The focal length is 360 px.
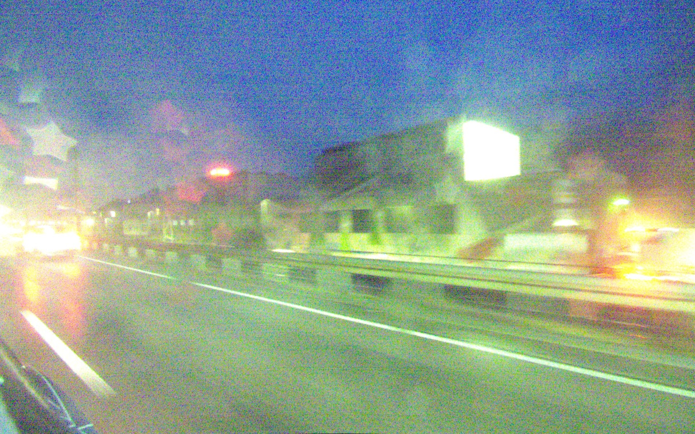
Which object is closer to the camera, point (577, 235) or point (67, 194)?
point (67, 194)

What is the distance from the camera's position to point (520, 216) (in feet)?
89.7

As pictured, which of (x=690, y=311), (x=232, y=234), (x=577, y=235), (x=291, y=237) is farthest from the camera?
(x=232, y=234)

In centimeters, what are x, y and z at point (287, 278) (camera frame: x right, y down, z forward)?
(-325, 364, 2152)

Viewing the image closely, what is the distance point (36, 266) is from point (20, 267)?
1.51 feet

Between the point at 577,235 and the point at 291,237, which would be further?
the point at 291,237

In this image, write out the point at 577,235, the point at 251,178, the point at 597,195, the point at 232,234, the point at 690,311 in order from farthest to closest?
1. the point at 251,178
2. the point at 232,234
3. the point at 597,195
4. the point at 577,235
5. the point at 690,311

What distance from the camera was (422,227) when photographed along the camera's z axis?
3388 centimetres

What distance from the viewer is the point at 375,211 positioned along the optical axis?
3814 cm

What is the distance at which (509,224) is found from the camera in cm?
2799

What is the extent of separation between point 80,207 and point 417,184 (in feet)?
122

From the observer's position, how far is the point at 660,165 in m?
20.5

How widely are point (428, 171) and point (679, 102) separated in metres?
25.9

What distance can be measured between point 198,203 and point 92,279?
67200 millimetres

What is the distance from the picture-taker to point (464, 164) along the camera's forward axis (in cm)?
3058

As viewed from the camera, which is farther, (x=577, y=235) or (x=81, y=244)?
(x=577, y=235)

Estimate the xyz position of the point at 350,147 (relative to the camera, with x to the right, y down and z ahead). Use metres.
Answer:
(1.01, -7.79, 42.08)

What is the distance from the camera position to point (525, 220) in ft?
88.9

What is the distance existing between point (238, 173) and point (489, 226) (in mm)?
44588

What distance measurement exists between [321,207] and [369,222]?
804cm

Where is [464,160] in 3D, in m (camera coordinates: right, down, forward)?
(10.38, -4.53, 30.60)

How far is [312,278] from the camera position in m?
21.4

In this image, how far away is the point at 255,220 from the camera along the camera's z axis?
56.7 m
